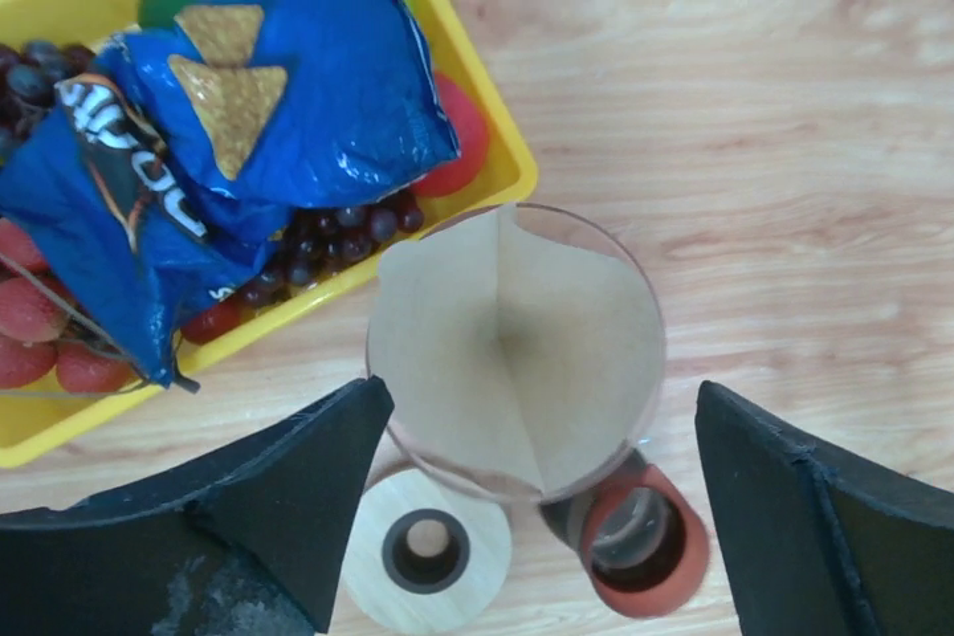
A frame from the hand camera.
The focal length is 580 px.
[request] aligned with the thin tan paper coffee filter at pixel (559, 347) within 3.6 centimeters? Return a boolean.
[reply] false
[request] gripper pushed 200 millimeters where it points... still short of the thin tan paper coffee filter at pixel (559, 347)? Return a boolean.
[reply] false
